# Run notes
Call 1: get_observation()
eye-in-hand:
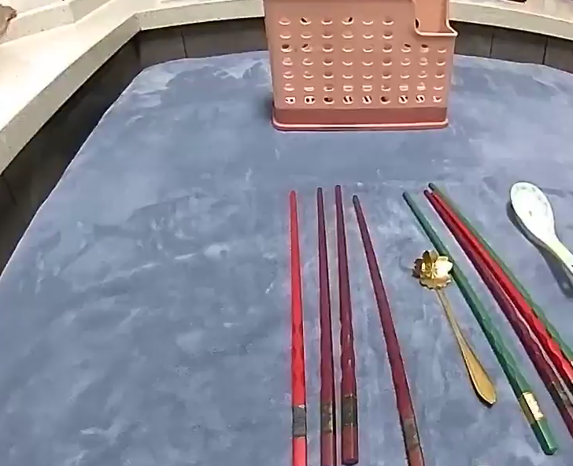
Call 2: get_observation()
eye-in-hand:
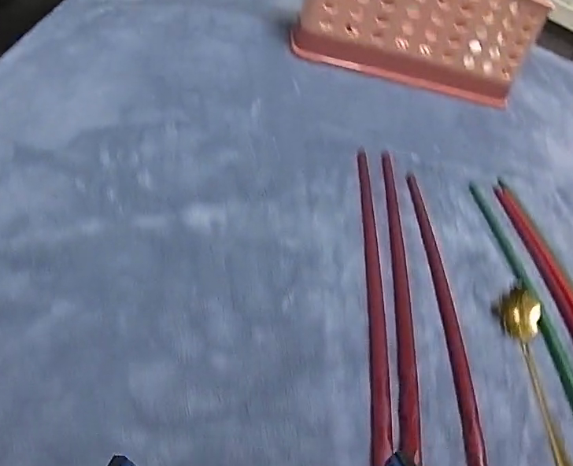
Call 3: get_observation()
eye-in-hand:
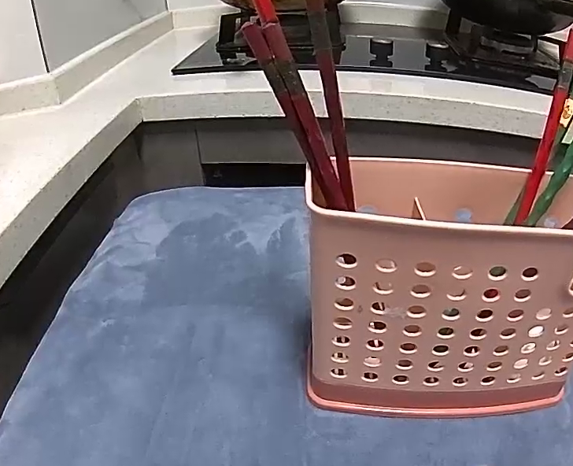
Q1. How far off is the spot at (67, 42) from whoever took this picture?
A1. 70.6 cm from the camera.

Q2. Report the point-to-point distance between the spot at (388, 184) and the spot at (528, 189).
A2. roughly 8.1 cm

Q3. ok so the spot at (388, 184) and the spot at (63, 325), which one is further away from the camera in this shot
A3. The spot at (63, 325), I'd say.

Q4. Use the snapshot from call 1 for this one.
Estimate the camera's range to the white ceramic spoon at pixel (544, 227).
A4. Approximately 35.4 cm.

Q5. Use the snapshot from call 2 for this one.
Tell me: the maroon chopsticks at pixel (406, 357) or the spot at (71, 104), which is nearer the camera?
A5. The maroon chopsticks at pixel (406, 357) is nearer.

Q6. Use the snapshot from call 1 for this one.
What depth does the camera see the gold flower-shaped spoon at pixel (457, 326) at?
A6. It's 29.6 cm away.

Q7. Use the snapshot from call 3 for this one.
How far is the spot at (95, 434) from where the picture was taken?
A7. I'd say 28.3 cm.

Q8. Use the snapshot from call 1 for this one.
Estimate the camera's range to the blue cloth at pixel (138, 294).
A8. Roughly 33.1 cm.

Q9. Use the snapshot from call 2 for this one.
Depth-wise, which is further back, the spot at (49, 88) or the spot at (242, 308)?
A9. I think the spot at (49, 88).

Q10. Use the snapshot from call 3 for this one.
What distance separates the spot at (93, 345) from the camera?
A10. Approximately 34.9 cm.

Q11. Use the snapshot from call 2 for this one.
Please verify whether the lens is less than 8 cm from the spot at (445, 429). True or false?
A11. False.

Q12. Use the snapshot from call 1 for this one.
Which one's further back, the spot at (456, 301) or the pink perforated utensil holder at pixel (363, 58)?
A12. The pink perforated utensil holder at pixel (363, 58) lies farther out.

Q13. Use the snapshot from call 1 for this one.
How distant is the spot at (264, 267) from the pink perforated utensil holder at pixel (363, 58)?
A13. It's about 23.8 cm.

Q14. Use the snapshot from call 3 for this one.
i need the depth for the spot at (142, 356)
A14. About 33.9 cm.

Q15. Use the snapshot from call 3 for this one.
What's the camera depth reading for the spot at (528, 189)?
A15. Somewhere near 25.1 cm.

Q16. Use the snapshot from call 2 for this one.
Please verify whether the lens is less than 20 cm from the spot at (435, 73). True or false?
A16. False.

